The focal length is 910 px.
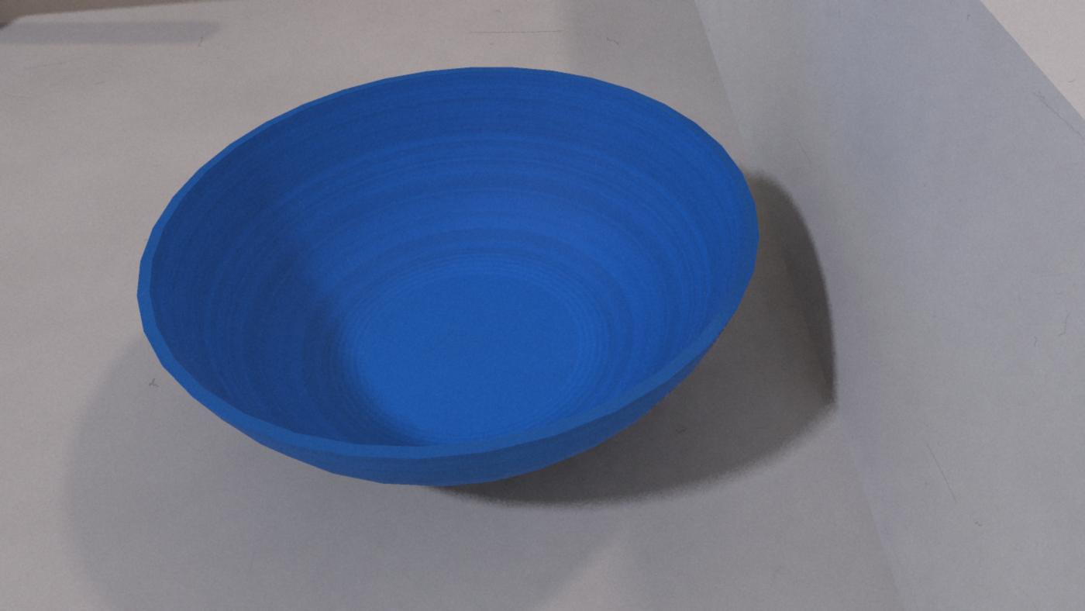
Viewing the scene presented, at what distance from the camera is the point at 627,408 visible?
0.189 meters

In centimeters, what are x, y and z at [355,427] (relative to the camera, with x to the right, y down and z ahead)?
(-5.0, 3.3, 24.6)

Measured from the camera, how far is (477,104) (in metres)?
0.296

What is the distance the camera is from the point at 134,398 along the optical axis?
266 mm

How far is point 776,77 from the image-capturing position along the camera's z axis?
0.958ft

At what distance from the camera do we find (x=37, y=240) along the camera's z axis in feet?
1.068

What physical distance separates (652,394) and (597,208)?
108mm

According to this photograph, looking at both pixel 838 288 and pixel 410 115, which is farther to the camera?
pixel 410 115

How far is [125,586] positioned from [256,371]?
0.060 metres

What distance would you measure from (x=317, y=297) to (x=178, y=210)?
1.93 inches

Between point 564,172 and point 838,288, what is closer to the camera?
point 838,288

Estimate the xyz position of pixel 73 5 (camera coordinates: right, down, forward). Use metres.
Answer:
(-0.243, -0.155, 0.473)

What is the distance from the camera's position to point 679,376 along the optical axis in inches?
7.78

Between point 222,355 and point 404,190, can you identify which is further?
point 404,190

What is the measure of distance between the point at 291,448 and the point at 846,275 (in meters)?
0.142

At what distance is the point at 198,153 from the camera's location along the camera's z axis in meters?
0.362

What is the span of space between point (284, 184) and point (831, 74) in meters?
0.161

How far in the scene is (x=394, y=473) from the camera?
188 mm

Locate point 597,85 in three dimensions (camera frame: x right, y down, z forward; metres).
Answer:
(0.017, -0.068, 0.281)

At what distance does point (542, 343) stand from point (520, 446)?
0.088 meters

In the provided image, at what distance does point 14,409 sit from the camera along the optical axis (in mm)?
266
